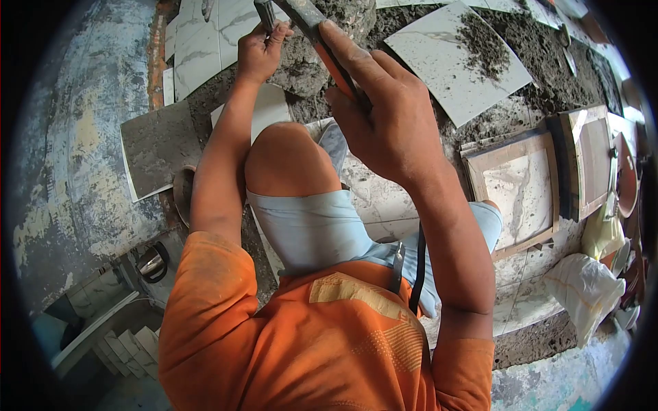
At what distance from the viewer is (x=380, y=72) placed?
0.12 metres

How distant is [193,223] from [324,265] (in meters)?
0.26

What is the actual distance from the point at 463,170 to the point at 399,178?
1.918 ft

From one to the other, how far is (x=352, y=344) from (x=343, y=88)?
0.897 ft

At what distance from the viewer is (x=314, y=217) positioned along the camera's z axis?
31.5cm

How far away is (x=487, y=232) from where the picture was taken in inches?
17.76

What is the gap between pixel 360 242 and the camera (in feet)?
1.49

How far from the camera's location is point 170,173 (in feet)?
2.64

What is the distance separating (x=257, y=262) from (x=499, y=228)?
1.09 m

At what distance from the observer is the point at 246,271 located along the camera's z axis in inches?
10.76

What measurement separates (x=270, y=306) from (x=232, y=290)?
87mm

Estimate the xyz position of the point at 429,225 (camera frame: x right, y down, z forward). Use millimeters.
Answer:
(98, 17, 202)

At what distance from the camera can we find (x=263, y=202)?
0.29 m

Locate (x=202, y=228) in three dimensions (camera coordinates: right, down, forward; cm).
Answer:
(-19.0, 2.7, 26.0)

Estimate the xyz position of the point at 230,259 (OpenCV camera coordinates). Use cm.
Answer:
(-13.7, 6.7, 25.0)

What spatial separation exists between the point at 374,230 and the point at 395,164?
2.065ft

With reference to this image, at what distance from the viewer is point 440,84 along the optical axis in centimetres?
53.1

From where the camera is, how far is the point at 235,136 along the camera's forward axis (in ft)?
0.98
